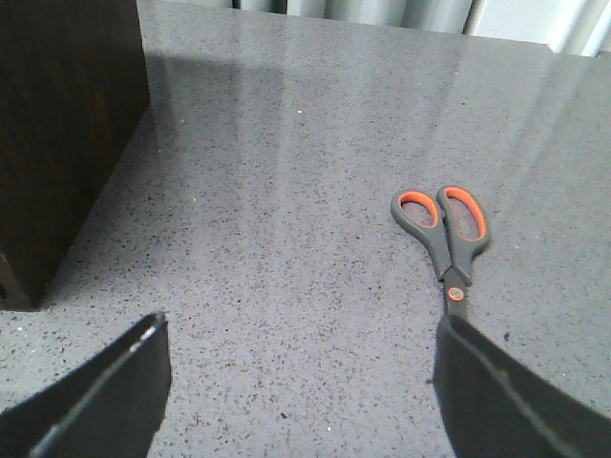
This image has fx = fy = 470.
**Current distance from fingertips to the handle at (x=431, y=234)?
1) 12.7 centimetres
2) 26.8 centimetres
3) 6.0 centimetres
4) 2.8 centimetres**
2

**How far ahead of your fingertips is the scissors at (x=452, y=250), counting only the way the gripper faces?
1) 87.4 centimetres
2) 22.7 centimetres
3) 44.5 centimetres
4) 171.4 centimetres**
2

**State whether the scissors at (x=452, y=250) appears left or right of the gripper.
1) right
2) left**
1

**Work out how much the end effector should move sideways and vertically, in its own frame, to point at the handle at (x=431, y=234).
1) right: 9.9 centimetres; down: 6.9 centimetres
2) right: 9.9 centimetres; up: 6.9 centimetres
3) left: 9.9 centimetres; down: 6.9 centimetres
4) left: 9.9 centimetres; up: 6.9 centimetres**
1

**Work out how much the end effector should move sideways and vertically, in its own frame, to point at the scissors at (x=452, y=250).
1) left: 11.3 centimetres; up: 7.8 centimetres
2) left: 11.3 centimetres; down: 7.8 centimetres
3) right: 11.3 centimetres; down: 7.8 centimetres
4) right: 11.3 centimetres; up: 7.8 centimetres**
3

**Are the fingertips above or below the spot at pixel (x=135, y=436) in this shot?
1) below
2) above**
2

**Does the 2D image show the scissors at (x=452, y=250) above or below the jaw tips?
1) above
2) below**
1

